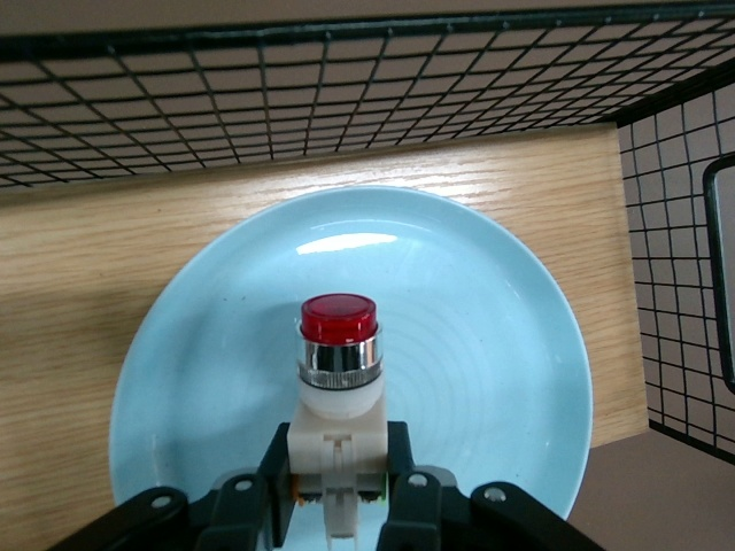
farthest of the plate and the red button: the plate
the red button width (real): 22 mm
